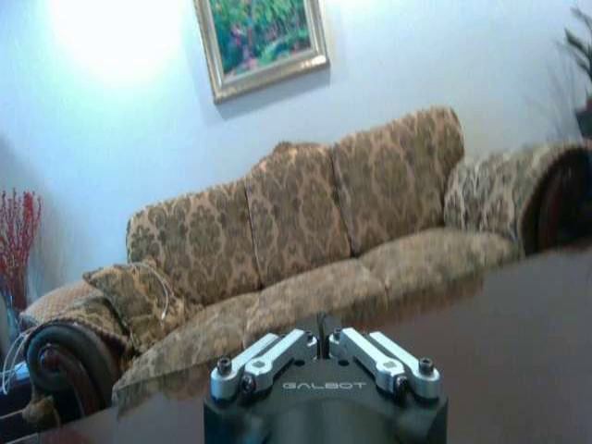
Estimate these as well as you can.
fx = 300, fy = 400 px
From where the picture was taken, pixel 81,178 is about 2.01 m away.
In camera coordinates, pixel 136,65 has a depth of 1.98 m.
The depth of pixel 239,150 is 2.01 m.
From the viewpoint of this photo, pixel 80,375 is 1.15 m away.
